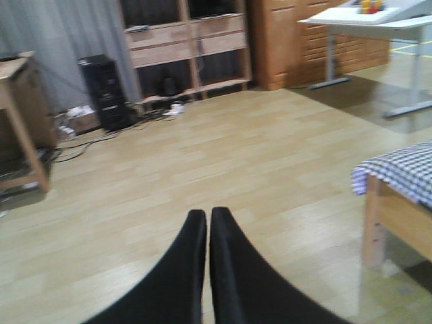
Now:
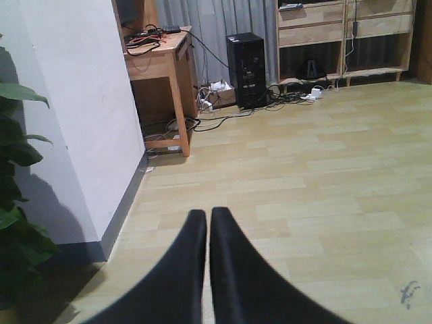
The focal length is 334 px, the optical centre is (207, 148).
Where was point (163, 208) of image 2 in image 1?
[18, 257]
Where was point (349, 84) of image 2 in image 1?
[205, 97]
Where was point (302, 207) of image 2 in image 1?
[169, 221]
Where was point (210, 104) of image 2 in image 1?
[72, 131]
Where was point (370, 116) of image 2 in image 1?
[224, 124]
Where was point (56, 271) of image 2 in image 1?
out of view
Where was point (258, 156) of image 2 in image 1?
[125, 178]
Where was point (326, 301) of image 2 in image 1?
hidden
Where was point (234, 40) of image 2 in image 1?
[85, 63]
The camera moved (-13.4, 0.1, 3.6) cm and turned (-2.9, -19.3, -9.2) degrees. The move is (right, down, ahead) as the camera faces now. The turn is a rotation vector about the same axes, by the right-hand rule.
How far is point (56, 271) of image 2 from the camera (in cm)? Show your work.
Match in image 1: out of view, so can't triangulate
Depth ≈ 143.6 cm
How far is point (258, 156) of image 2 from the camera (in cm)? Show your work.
Match in image 1: (125, 178)
Lens distortion: small
Corrected for the turn = (125, 178) rotated by (2.9, 19.3, 9.2) degrees = (237, 156)
Disparity in x = 237 - 258 = -21 px
Pixels from centre = 237 - 207 = 30 px
Depth = (focal length · move right - pixels from centre · move ahead) / disparity = (334 · (-13.4) - 30 · 3.6) / (-21) = (-4475.6 - 108) / (-21) = -4583.6 / (-21) = 218.3 cm
